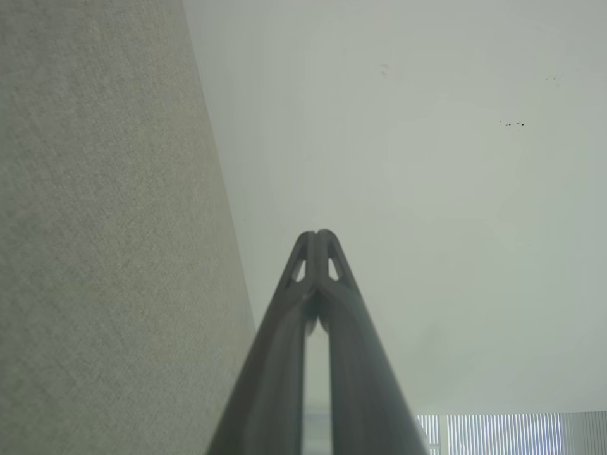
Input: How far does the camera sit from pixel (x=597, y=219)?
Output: 0.633 meters
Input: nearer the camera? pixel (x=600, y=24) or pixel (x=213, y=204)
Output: pixel (x=213, y=204)
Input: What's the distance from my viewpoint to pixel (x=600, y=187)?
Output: 0.590 meters
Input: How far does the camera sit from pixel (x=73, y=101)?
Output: 0.171 meters
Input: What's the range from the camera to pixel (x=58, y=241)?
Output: 0.165 meters
